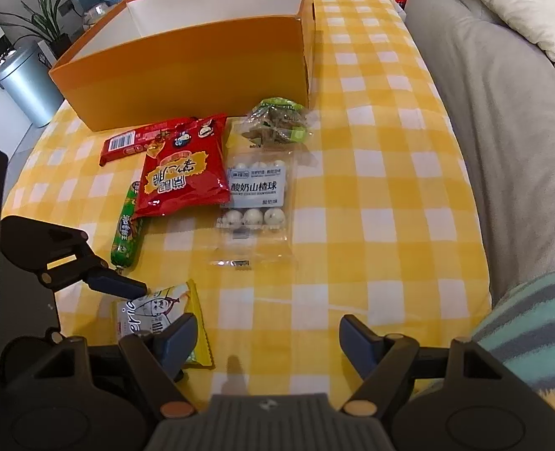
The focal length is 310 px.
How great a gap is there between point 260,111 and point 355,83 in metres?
0.148

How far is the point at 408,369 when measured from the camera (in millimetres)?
72

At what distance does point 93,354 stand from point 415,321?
205 millimetres

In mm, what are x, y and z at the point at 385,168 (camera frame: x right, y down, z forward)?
(98, -53, 271)

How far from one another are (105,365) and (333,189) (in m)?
0.226

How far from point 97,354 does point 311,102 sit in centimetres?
31.7

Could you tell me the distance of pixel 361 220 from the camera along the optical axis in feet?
0.818

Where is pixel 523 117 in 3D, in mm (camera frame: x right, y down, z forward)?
(375, -172, 346)

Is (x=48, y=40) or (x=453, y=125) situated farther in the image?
(x=48, y=40)

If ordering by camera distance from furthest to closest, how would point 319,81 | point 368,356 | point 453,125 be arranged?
1. point 453,125
2. point 319,81
3. point 368,356

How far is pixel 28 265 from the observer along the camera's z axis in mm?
138

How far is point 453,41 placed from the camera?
0.499 metres

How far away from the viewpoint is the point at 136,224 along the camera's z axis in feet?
0.850

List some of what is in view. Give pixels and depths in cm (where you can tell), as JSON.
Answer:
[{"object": "green-topped clear bag", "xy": [276, 122]}, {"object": "open orange box", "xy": [191, 64], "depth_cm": 26.6}, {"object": "red bar", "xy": [124, 145], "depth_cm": 31.5}, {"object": "striped sleeve", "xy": [545, 319]}, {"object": "red chip bag", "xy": [183, 168], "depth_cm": 26.2}, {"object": "yellow checked tablecloth", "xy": [378, 222], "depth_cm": 24.6}]

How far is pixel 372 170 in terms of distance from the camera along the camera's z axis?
27.1 cm

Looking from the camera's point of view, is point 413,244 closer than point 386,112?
Yes

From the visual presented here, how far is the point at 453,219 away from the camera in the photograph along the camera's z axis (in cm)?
24.0

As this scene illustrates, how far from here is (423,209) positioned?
24.8cm
